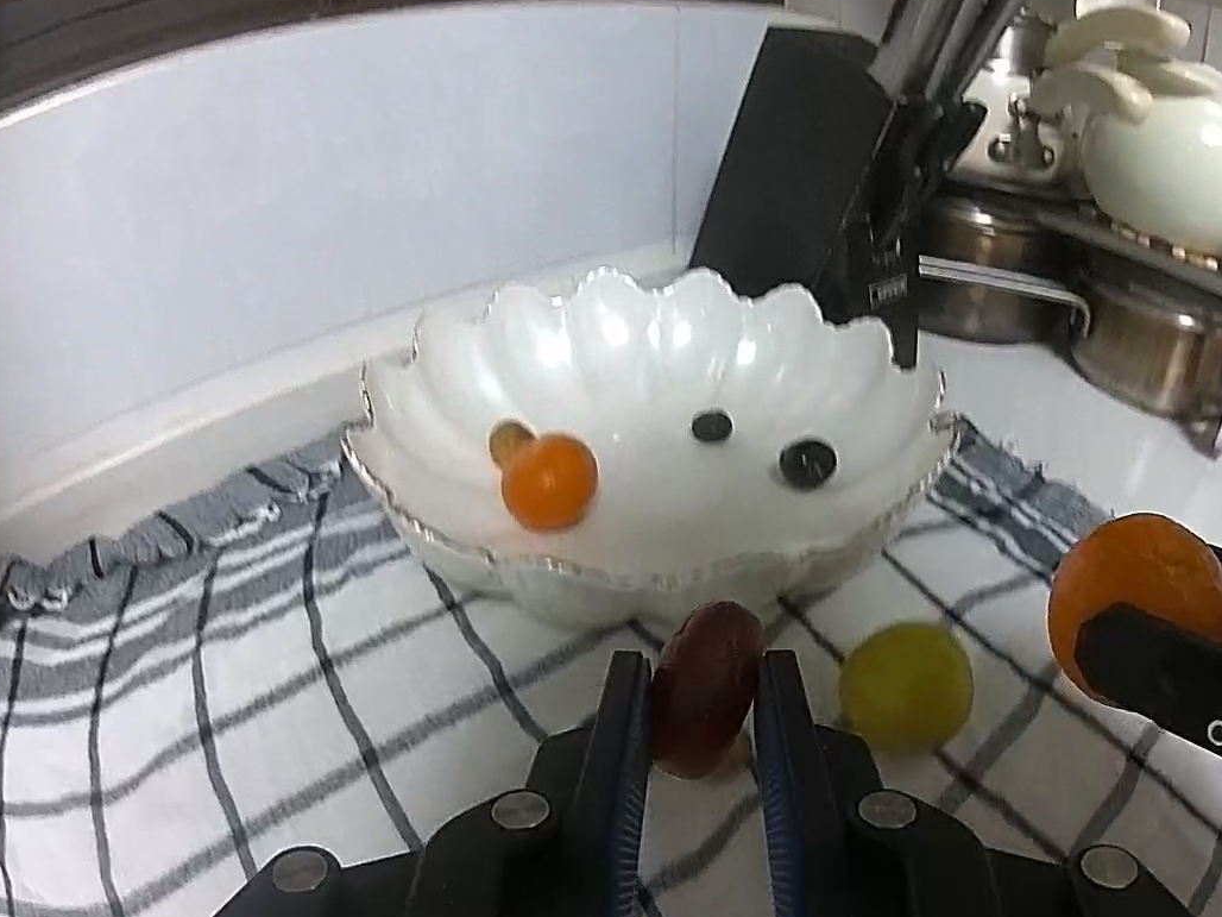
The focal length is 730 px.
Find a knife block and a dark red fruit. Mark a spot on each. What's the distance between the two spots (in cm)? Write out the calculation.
Knife block: at (830, 178), depth ≈ 39.6 cm
Dark red fruit: at (705, 684), depth ≈ 11.4 cm
Difference in the image plane ≈ 22.4 cm
Depth difference = 39.6 - 11.4 = 28.2 cm
Distance = sqrt(difference in the image plane^2 + depth difference^2) = sqrt(22.4^2 + 28.2^2) = 36.0 cm
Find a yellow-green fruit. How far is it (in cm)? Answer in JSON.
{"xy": [907, 686], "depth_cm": 23.3}
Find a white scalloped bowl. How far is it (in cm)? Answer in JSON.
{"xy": [426, 393], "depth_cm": 36.7}
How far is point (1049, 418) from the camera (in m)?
0.468
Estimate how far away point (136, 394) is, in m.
0.325
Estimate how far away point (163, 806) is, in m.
0.205
